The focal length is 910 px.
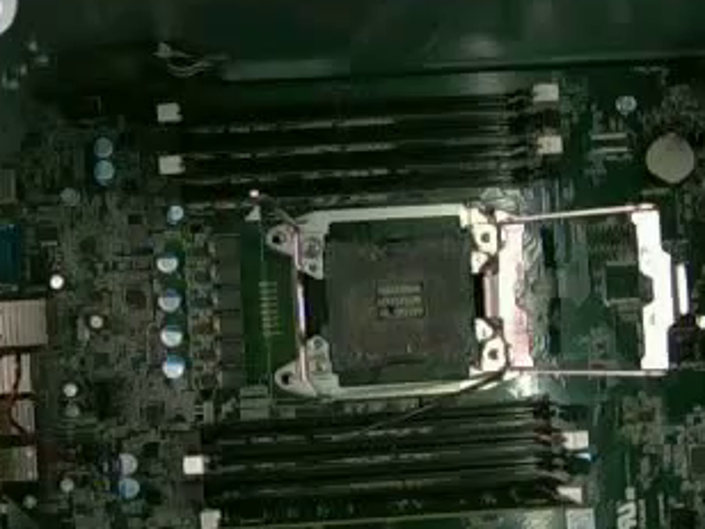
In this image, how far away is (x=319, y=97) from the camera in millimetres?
369

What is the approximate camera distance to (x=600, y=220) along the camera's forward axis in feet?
1.283

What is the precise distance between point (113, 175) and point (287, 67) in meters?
0.080

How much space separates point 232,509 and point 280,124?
154 millimetres

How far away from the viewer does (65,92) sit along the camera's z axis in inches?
13.79

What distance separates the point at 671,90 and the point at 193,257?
0.209 metres

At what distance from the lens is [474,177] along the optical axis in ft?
1.242

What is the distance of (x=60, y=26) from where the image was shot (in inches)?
9.88

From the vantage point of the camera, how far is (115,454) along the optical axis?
1.140ft

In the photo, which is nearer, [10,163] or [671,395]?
[10,163]

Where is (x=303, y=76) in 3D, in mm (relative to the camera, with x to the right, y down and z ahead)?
(-20, -76, 368)

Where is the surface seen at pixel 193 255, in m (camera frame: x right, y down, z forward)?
(-0.063, -0.004, 0.357)

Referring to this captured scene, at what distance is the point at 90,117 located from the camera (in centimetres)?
35.3

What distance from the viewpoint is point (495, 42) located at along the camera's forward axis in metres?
0.333

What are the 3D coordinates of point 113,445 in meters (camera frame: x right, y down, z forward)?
(-0.094, 0.072, 0.349)

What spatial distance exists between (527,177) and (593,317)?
2.49 inches

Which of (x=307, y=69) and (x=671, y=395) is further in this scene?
(x=671, y=395)

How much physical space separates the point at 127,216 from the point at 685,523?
25.6 centimetres

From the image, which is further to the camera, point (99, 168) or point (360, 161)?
point (360, 161)

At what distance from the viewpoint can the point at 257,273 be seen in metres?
0.362

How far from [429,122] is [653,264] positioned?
10.0cm
